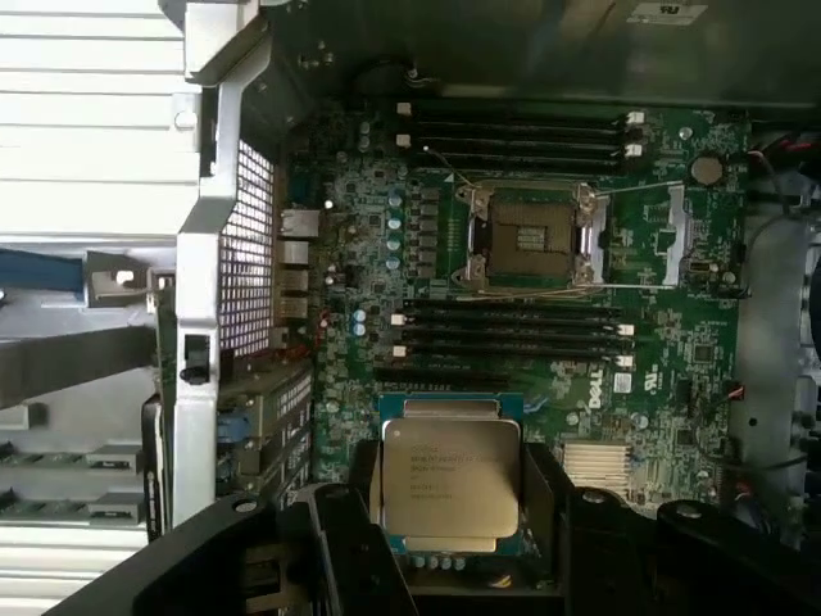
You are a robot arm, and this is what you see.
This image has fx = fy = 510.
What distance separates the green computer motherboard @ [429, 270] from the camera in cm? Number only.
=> 34.0
